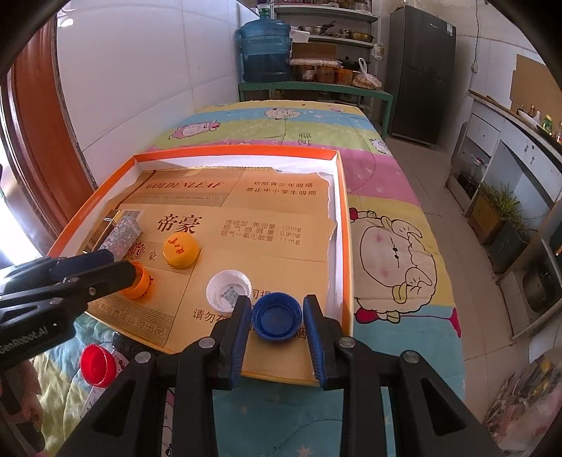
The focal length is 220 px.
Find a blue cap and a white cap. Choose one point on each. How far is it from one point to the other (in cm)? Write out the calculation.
Blue cap: pixel (276, 317), depth: about 12.7 cm
White cap: pixel (229, 288), depth: about 14.0 cm
Gap across the image: about 3.5 cm
Depth gap = 14.0 - 12.7 = 1.3 cm
Total distance = sqrt(gap across the image^2 + depth gap^2) = sqrt(3.5^2 + 1.3^2) = 3.7 cm
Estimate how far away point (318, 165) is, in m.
0.23
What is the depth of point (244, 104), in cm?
52.9
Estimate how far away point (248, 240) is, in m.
0.17
